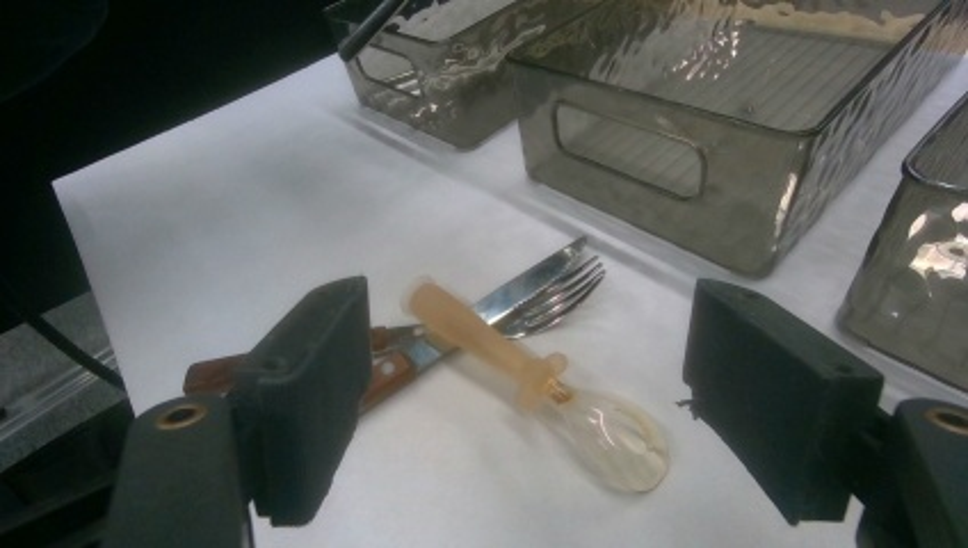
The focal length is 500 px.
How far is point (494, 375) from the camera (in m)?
0.21
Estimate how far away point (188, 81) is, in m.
0.96
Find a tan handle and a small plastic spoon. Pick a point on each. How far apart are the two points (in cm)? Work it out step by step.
Tan handle: pixel (448, 318), depth ≈ 21.8 cm
Small plastic spoon: pixel (617, 437), depth ≈ 18.2 cm
Offset in the image plane ≈ 7.6 cm
Depth offset = 21.8 − 18.2 = 3.6 cm
Total distance = √(offset in the image plane² + depth offset²) = √(7.6² + 3.6²) = 8.4 cm
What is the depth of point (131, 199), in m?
0.38
